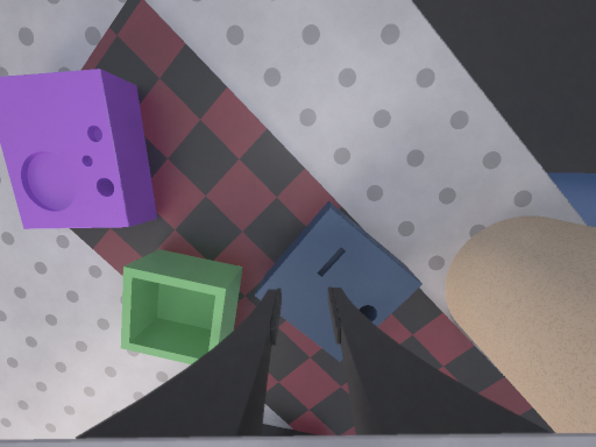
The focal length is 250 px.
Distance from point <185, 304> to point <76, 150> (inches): 6.0
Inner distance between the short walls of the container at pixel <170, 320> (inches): 2.7
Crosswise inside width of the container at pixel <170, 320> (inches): 2.4
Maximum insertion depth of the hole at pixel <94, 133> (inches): 0.2
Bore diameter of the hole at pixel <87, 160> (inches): 0.3
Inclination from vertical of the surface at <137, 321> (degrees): 0
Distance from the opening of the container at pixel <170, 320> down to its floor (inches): 1.4
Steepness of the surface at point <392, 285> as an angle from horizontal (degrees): 0
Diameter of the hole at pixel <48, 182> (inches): 1.8
